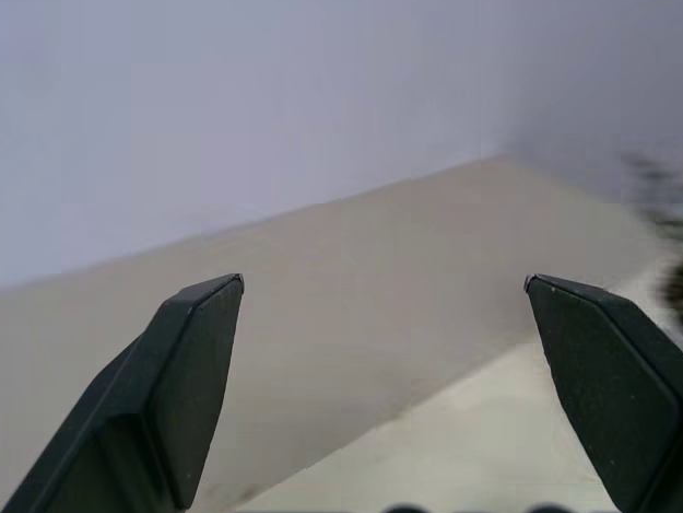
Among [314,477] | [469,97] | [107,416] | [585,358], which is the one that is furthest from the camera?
[469,97]

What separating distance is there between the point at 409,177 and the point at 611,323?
0.757 m

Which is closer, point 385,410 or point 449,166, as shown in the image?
point 385,410

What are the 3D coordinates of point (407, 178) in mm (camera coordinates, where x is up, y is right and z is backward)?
(145, 122, -807)

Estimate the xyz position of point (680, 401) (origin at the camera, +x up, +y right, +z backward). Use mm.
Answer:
(-20, 46, -58)

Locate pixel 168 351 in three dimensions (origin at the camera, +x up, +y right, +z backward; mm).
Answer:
(-15, -27, -66)

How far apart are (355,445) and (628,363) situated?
0.336 m

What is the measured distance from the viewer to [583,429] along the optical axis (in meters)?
0.080

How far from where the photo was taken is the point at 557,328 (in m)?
0.090

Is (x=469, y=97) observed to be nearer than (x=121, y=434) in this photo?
No

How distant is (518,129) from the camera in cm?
89.1

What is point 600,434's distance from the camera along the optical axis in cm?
7.5

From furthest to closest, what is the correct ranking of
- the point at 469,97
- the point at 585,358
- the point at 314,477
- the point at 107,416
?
the point at 469,97
the point at 314,477
the point at 585,358
the point at 107,416

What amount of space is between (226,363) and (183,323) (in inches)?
0.83

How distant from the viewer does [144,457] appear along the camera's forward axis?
0.201 feet

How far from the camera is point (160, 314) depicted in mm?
75

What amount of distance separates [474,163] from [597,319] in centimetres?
90.3

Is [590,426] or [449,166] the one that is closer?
[590,426]

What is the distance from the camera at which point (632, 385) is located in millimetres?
67

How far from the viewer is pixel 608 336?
0.237 ft

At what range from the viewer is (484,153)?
875mm

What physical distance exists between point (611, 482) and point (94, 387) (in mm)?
85
